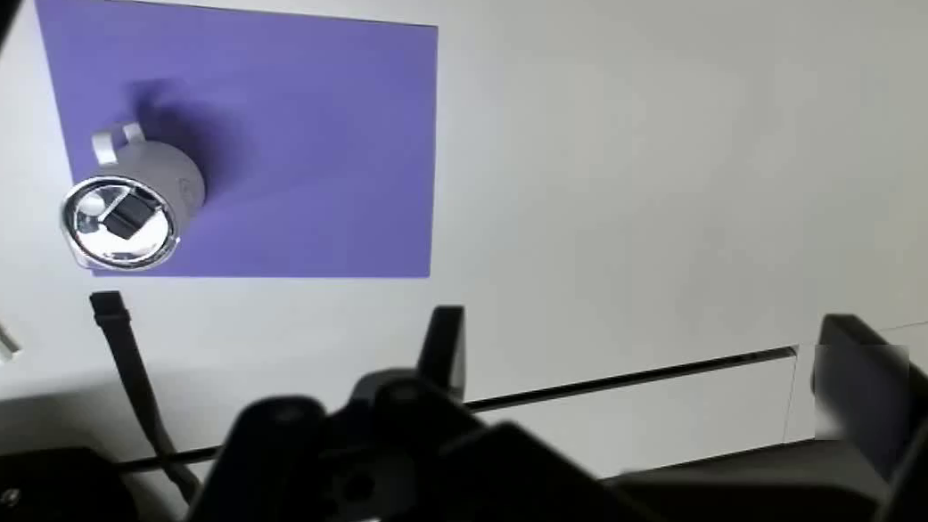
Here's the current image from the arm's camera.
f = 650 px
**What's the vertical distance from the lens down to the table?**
62.8 cm

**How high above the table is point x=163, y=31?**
0.0 cm

